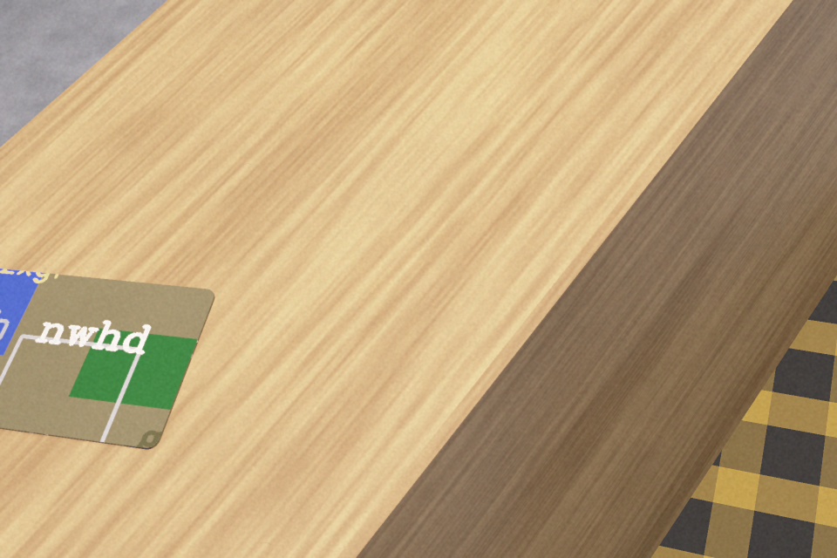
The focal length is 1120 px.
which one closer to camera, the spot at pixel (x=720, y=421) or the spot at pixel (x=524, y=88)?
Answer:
Of the spot at pixel (x=720, y=421) and the spot at pixel (x=524, y=88), nearest the camera position is the spot at pixel (x=524, y=88).
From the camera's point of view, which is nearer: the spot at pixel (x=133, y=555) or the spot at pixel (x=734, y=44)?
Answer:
Between the spot at pixel (x=133, y=555) and the spot at pixel (x=734, y=44), the one closer to the camera is the spot at pixel (x=133, y=555).
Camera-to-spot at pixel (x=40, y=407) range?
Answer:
As far as I can tell, the spot at pixel (x=40, y=407) is 32.5 centimetres from the camera.
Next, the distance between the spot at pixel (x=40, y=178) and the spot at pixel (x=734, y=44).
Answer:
Straight-line distance, the spot at pixel (x=40, y=178) to the spot at pixel (x=734, y=44): 23.5 centimetres.
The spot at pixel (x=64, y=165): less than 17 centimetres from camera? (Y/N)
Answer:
N
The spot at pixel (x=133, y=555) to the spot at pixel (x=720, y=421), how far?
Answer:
The actual distance between the spot at pixel (x=133, y=555) and the spot at pixel (x=720, y=421) is close to 36.1 centimetres.
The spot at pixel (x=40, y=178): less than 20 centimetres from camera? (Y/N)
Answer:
N
